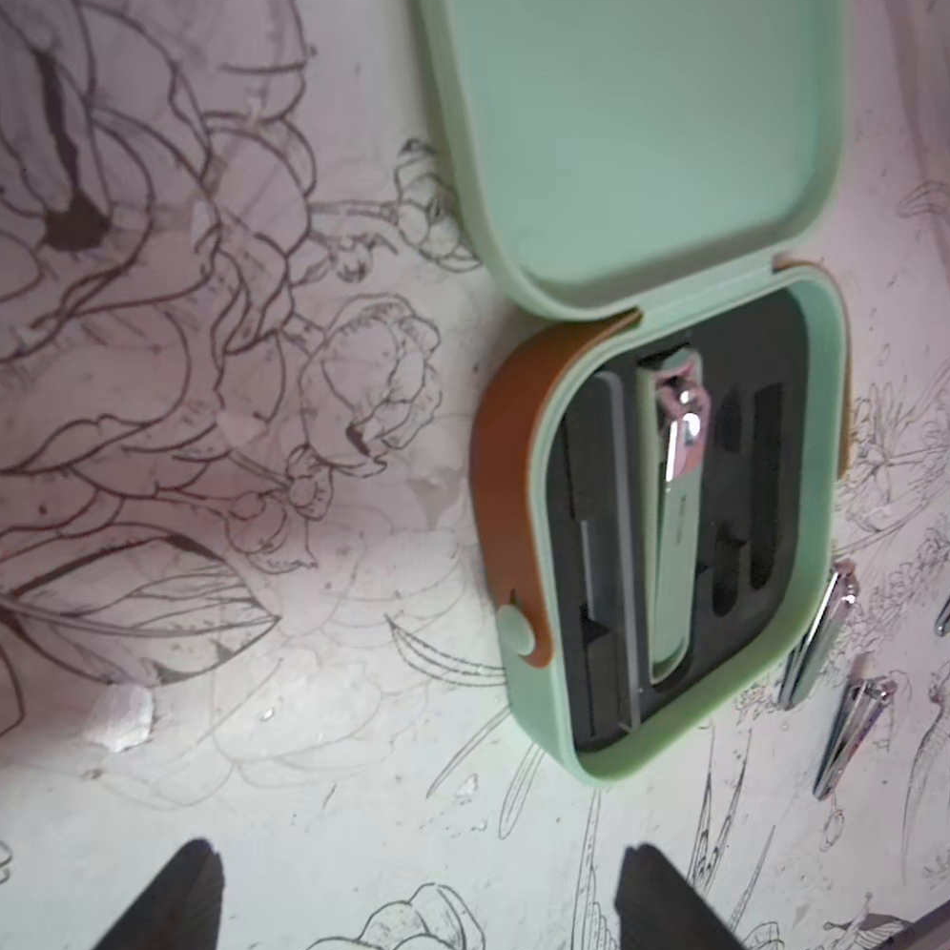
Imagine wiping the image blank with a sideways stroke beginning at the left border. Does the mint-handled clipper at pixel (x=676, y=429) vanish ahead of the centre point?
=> no
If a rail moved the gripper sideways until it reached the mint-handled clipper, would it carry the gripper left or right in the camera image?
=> right
